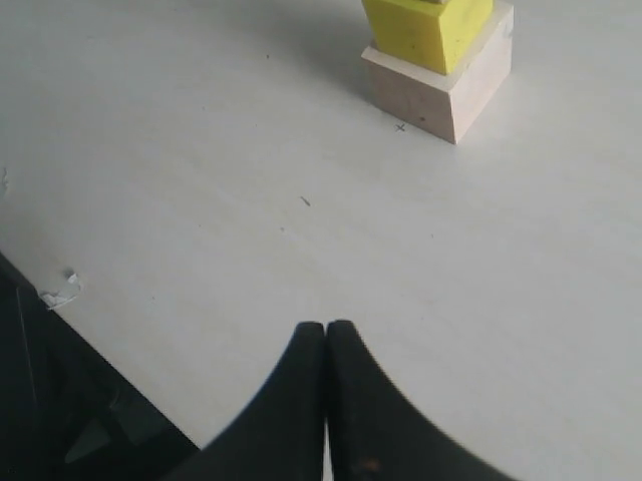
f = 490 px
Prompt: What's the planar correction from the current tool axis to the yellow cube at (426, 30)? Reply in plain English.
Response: 70 mm to the right and 78 mm up.

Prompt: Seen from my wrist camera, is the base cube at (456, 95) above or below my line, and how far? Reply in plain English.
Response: About 34 mm up.

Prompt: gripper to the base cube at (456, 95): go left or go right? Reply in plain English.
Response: Hmm, right.

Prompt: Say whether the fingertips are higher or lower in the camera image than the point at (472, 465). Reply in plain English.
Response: The fingertips are higher in the camera image.

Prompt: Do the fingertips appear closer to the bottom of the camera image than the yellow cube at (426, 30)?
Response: Yes.

